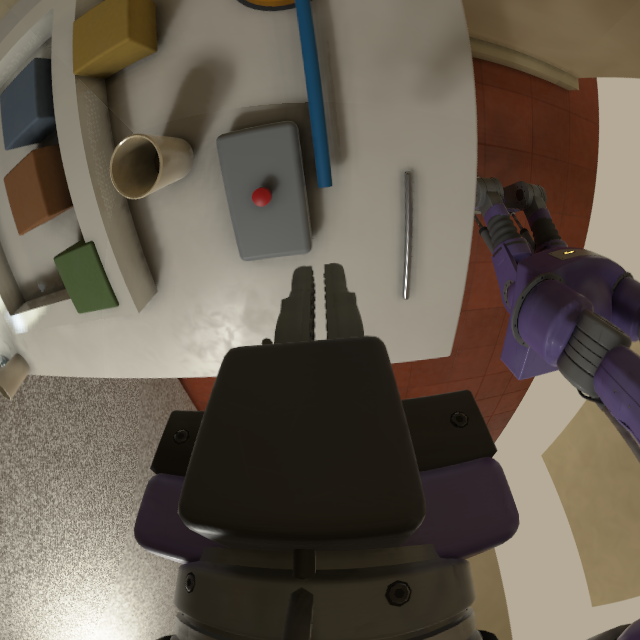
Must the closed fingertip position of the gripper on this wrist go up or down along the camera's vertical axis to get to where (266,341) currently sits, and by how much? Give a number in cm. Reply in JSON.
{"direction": "down", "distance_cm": 3.0}

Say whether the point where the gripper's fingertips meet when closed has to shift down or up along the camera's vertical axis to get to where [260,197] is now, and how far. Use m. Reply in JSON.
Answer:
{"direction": "up", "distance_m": 0.086}

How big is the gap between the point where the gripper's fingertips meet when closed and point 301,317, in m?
0.057

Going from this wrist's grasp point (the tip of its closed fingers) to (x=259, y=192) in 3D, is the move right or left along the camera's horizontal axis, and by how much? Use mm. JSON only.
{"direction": "left", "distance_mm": 55}

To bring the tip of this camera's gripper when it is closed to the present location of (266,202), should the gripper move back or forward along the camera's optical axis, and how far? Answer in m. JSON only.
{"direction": "forward", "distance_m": 0.071}

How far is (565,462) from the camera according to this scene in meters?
2.382

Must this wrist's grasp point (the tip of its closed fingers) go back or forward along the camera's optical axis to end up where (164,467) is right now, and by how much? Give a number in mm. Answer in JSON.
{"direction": "back", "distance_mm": 115}

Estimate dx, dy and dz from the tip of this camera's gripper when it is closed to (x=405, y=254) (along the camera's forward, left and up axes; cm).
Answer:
(14.0, -10.0, 5.0)

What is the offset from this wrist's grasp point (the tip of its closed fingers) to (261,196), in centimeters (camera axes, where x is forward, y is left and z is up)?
(6.6, 5.3, 8.7)

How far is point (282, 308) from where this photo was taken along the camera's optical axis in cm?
12.4

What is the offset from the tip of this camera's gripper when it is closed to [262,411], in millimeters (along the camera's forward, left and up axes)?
(-128, 8, -39)

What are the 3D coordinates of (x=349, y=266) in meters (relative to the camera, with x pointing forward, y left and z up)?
(0.323, -0.035, 0.063)

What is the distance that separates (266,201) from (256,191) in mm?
13

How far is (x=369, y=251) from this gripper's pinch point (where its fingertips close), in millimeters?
166

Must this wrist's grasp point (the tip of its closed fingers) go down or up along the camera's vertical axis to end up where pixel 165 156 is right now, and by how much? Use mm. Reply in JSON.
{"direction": "up", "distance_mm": 112}

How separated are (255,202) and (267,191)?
0.015 metres

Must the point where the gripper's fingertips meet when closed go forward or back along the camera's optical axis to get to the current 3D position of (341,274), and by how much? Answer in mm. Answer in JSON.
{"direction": "back", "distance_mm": 19}

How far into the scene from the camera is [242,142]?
214mm

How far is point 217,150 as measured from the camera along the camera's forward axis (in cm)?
22.0

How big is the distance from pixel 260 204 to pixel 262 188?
0.015 metres
